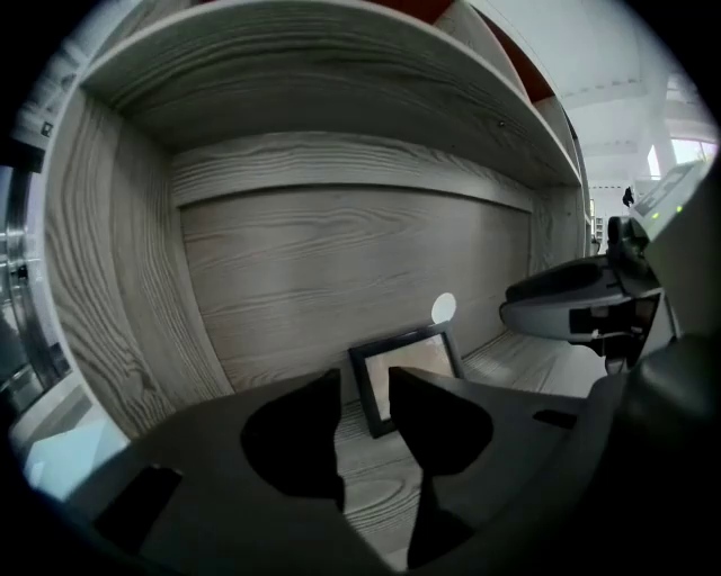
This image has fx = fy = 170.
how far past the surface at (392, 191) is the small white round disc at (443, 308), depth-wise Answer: 6.3 cm
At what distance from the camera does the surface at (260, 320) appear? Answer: 16.2 cm
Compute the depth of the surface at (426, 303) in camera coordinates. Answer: 22.9 cm
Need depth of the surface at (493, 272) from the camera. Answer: 27.1 cm
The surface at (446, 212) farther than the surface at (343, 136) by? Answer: 7.8 cm
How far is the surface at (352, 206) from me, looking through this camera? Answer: 16.9 cm
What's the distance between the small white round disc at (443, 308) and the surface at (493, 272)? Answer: 14.0 cm
